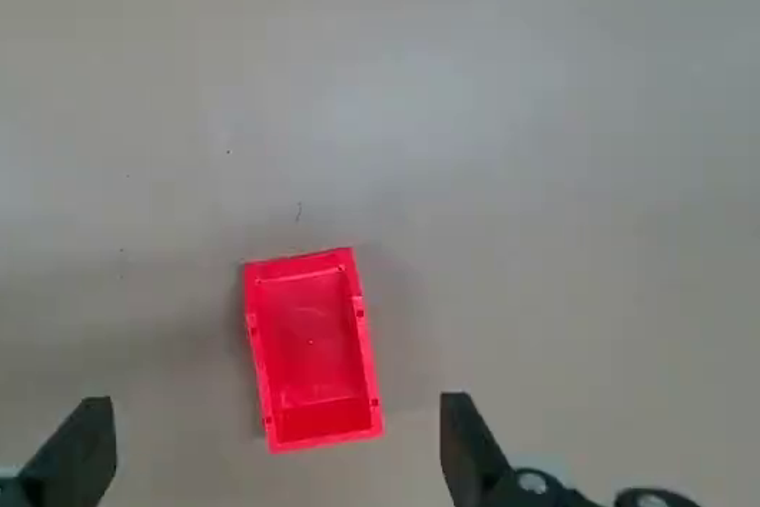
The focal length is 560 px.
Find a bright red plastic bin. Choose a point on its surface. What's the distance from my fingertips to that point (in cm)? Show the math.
Where the fingertips would meet: pixel (282, 398), depth ≈ 15.6 cm
Bright red plastic bin: pixel (311, 350), depth ≈ 59.0 cm
Forward = object depth - fingertip depth = 59.0 - 15.6 = 43.4 cm
Right of the fingertips ≈ 0.7 cm
Down from the fingertips ≈ 10.0 cm
Straight-line distance = √(forward² + right² + down²) = √(43.4² + 0.7² + 10.0²) = 44.5 cm
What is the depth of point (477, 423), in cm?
11.7
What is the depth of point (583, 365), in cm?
60.1
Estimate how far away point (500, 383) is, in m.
0.603
